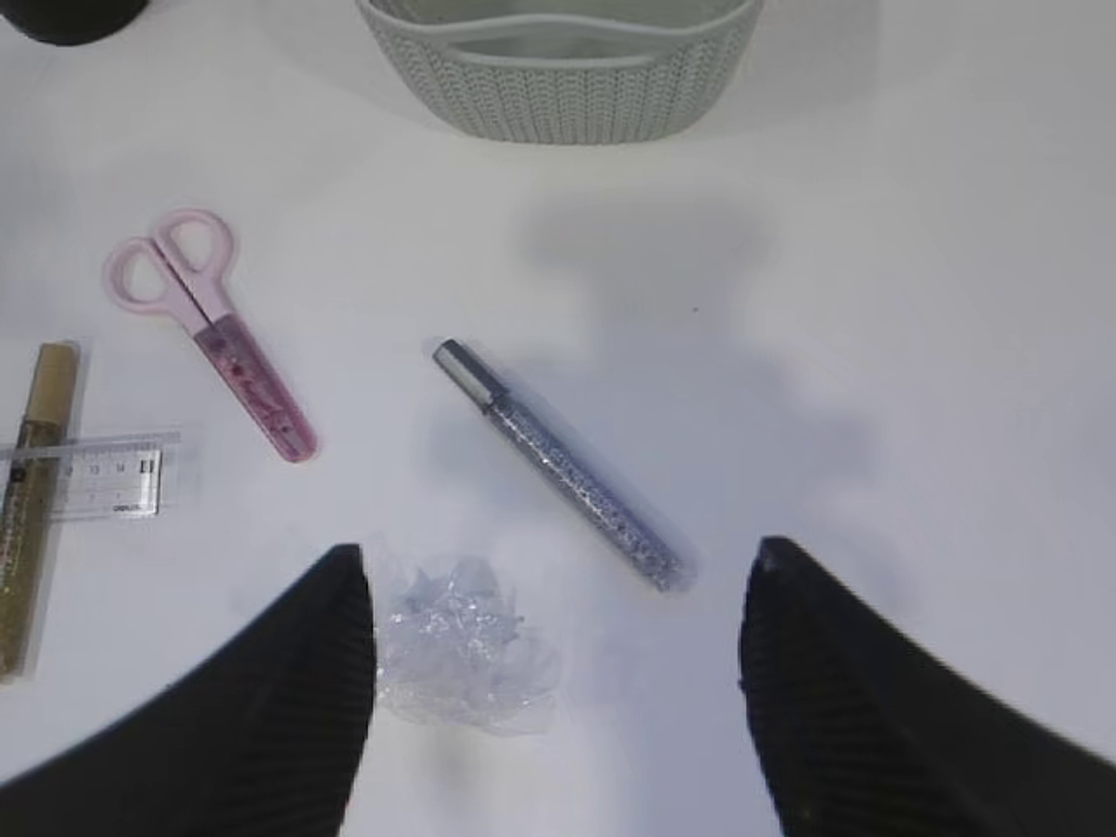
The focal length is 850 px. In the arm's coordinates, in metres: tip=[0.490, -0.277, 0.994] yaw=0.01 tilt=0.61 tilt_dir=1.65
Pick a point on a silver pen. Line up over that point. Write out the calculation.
Silver pen: at (558, 461)
Going straight down, the gripper lands at: (572, 552)
Gap right in the image ≈ -0.005 m
Gap up in the image ≈ 0.034 m
Image right, in the arm's axes = (cos(yaw), sin(yaw)) = (cos(0.01), sin(0.01)) = (1.000, 0.010)
Image up, in the arm's axes = (-sin(yaw), cos(yaw)) = (-0.010, 1.000)
Move = gap right × image right + gap up × image up = -0.005 × (1.000, 0.010) + 0.034 × (-0.010, 1.000) = (-0.005, 0.034) m
Goal = tip + move = (0.490, -0.277) + (-0.005, 0.034) = (0.485, -0.243) m
Length of the move = √((-0.005)² + 0.034²) = 0.034 m
Lined up before moving (within 0.02 m)? 0.034 ≥ 0.02, so no
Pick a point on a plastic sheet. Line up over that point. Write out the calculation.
Plastic sheet: at (464, 644)
Going straight down, the gripper lands at: (572, 552)
Gap right in the image ≈ -0.040 m
Gap up in the image ≈ -0.034 m
Image right, in the arm's axes = (cos(yaw), sin(yaw)) = (cos(0.01), sin(0.01)) = (1.000, 0.010)
Image up, in the arm's axes = (-sin(yaw), cos(yaw)) = (-0.010, 1.000)
Move = gap right × image right + gap up × image up = -0.040 × (1.000, 0.010) + (-0.034) × (-0.010, 1.000) = (-0.040, -0.034) m
Goal = tip + move = (0.490, -0.277) + (-0.040, -0.034) = (0.450, -0.311) m
Length of the move = √((-0.040)² + (-0.034)²) = 0.052 m
Lined up before moving (within 0.02 m)? 0.052 ≥ 0.02, so no
